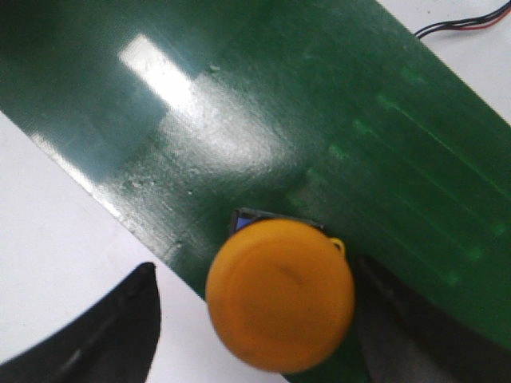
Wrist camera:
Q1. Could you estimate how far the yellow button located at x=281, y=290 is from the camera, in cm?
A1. 10.7 centimeters

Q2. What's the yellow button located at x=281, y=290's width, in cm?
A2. 4.1 centimeters

